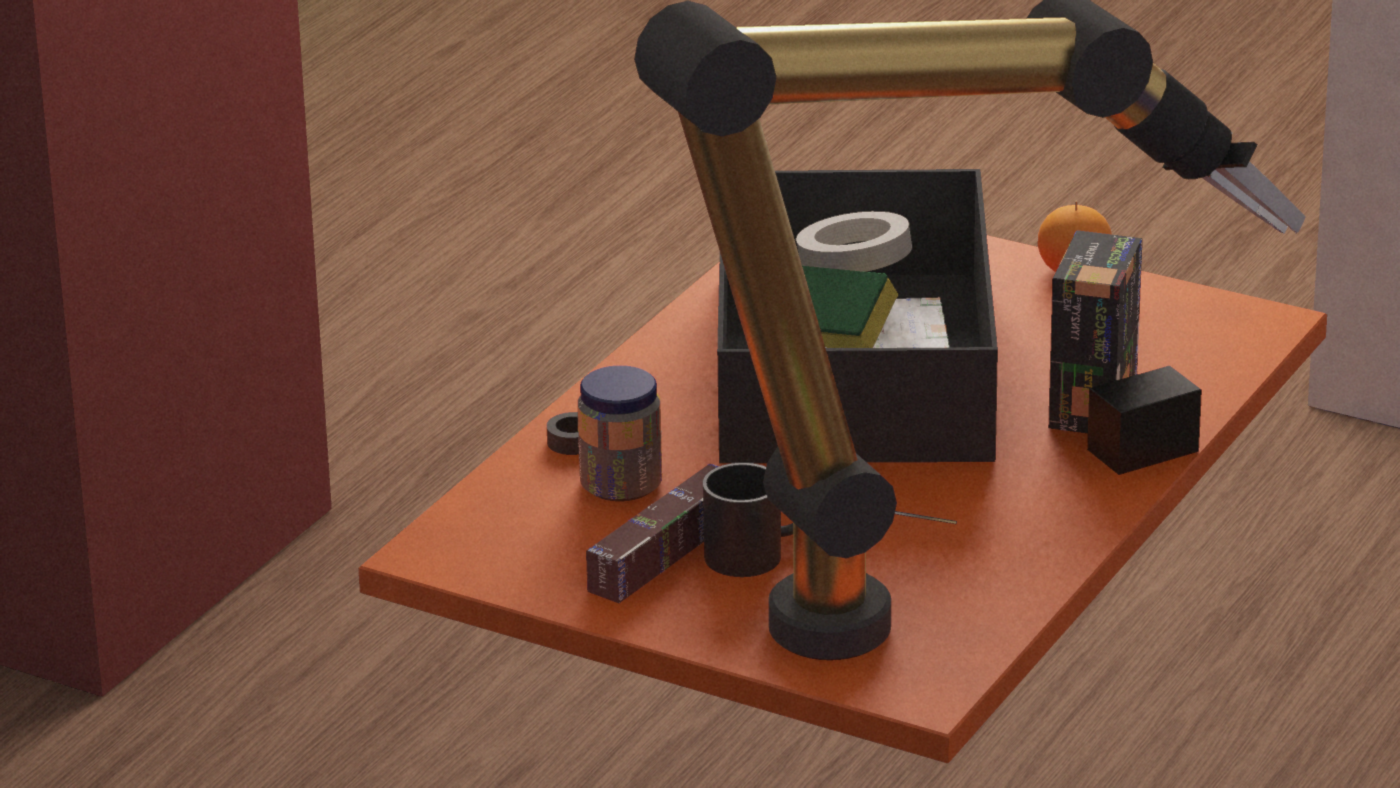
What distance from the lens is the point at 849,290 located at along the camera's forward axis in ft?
13.469

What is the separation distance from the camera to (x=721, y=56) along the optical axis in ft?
11.084

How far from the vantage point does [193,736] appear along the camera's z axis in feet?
17.179

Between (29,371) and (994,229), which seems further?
(994,229)

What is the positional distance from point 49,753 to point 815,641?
5.805 ft

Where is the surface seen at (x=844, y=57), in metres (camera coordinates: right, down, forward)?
(0.118, -0.275, 3.479)

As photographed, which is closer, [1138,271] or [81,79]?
[1138,271]

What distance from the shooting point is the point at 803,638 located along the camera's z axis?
370.2 cm

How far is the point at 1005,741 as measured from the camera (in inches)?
204.65

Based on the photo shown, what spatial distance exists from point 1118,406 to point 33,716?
72.34 inches

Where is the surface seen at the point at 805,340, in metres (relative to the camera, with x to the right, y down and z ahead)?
(0.088, -0.045, 3.561)

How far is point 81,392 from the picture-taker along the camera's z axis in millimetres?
5117

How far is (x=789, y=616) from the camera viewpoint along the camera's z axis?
12.166 ft

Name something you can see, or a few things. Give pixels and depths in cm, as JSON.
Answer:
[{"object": "mug", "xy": [740, 522], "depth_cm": 380.5}, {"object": "box", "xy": [1144, 419], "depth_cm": 396.5}]

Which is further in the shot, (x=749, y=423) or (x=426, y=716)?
(x=426, y=716)

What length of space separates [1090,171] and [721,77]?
10.613 feet

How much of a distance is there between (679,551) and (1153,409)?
471 millimetres

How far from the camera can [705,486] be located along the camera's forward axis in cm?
382.0
